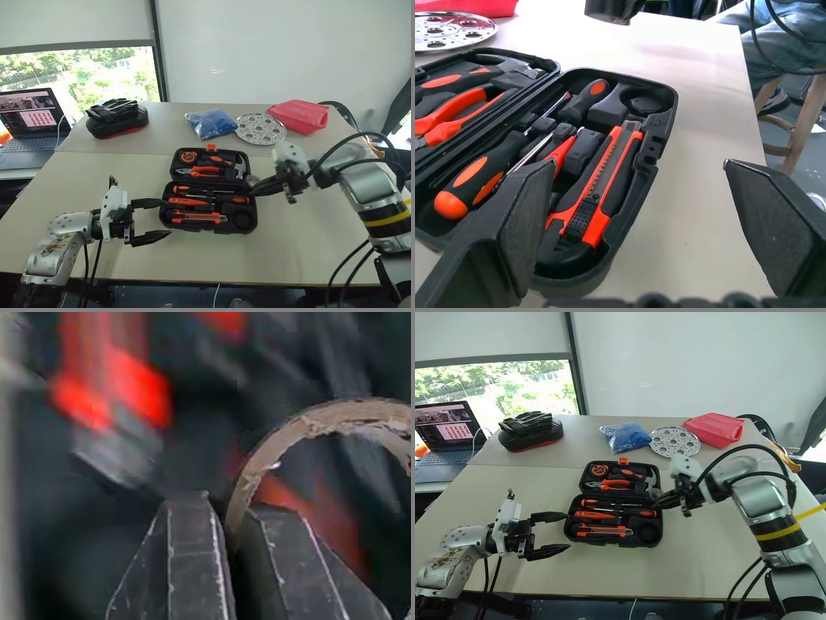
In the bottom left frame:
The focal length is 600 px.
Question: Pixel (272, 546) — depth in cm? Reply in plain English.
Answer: It's roughly 7.8 centimetres from the lens.

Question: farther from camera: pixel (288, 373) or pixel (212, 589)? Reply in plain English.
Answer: Probably pixel (288, 373).

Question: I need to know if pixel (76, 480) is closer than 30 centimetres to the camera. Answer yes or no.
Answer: yes

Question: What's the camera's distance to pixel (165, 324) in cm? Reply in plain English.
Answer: 21.7 centimetres or so.

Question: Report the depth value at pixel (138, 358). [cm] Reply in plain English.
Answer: 21.2 centimetres or so.

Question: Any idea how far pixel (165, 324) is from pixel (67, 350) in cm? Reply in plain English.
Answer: I get 3.7 centimetres.

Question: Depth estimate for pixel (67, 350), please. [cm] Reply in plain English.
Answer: About 21.5 centimetres.

